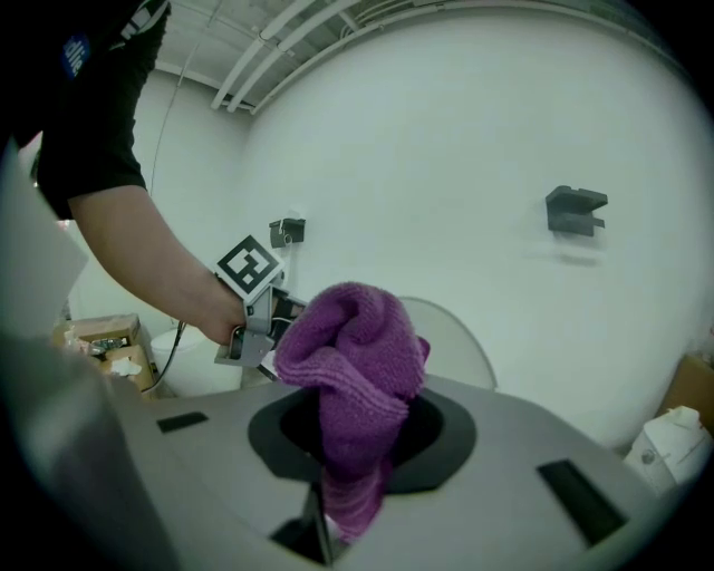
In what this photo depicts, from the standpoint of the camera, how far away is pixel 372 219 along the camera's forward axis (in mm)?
605

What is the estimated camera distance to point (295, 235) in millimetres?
777

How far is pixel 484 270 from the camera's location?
426 mm

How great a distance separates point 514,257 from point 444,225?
0.229 m

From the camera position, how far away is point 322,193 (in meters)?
0.720

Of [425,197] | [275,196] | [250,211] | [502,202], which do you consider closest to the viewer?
[502,202]

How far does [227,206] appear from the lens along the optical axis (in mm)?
1251

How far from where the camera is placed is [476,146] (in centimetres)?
39.0

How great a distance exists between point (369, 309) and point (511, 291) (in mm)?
538

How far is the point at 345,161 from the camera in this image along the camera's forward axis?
2.131ft

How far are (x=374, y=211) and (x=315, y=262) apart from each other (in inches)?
14.04

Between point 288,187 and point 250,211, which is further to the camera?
point 250,211

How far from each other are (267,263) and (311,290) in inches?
24.54

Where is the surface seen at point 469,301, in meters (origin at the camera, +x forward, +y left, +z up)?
(0.453, -0.327, -0.053)

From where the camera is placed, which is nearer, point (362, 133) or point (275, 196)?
point (362, 133)

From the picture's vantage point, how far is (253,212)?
3.502 ft

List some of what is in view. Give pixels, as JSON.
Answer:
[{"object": "purple cloth", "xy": [348, 351]}]

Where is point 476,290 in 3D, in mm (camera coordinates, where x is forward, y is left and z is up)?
(440, -345, -19)
